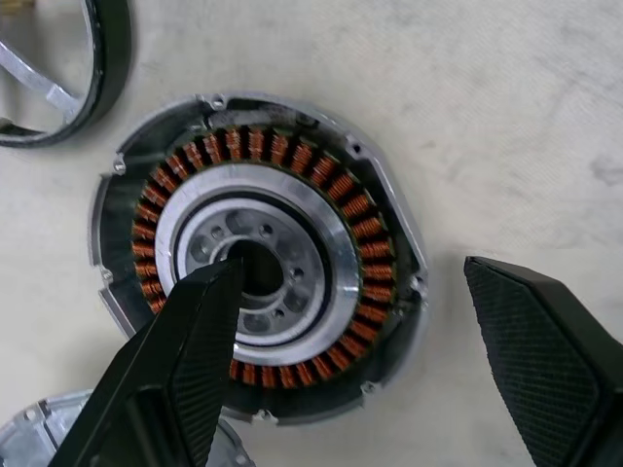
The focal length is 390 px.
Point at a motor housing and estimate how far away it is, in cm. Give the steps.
Location: (258, 258)
Edges: (127, 140), (403, 360)
Apparent size = sqrt((403 - 127)^2 + (360 - 140)^2) = 353 px
Actual size: about 9.6 cm
Distance from the camera = focal length * actual size / apparent size = 390 * 9.6 / 353 = 10.6 cm
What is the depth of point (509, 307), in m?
0.080
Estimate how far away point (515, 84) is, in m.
0.098
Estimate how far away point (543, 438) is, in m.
0.070
